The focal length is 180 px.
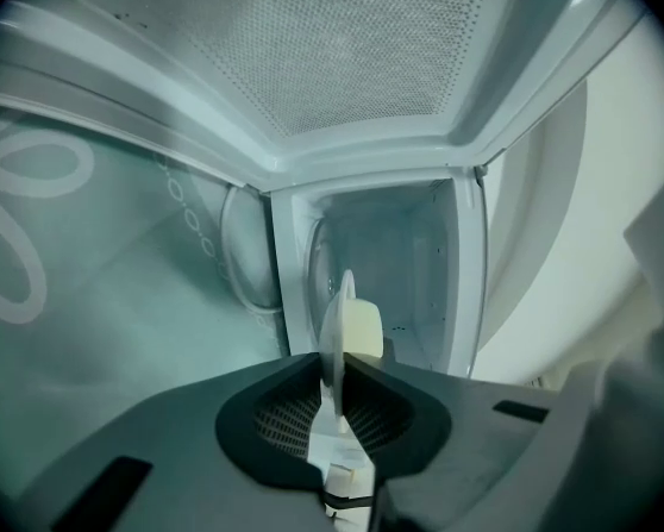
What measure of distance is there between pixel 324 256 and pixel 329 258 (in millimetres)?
30

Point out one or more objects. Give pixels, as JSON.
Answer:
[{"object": "dish", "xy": [337, 308]}]

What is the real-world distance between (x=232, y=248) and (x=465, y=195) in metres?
0.25

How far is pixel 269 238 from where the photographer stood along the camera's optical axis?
0.774ft

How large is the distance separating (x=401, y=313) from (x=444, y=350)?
238 millimetres

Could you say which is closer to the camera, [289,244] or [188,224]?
[188,224]

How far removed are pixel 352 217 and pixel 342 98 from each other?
35.7 centimetres

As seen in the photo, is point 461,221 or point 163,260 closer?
point 163,260

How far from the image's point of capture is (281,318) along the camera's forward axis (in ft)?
0.84

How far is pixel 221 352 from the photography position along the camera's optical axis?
0.479 feet

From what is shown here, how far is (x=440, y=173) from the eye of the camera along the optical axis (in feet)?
0.52

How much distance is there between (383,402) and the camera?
2.56 inches

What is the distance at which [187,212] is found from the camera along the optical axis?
11.9 centimetres

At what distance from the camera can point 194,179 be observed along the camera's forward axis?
0.12 metres

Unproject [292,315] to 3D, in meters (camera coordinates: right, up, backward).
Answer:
(-0.052, -0.066, -0.228)

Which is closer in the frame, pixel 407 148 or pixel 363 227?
pixel 407 148

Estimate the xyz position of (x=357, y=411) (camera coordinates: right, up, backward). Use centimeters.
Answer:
(1.4, -7.9, -8.2)

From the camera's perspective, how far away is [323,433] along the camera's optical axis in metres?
0.21
